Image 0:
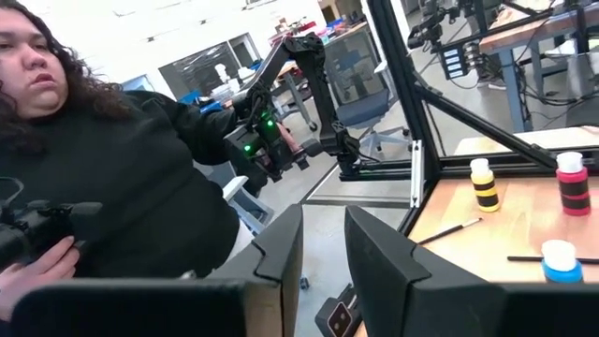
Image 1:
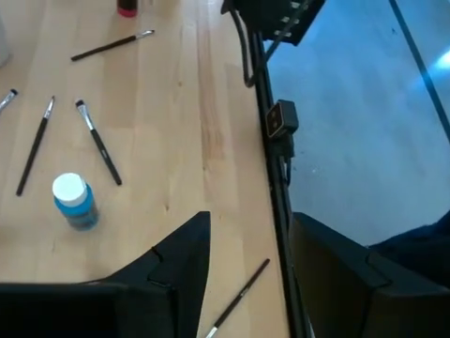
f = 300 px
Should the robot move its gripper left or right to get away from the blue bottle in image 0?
left
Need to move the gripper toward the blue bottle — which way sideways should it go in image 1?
left
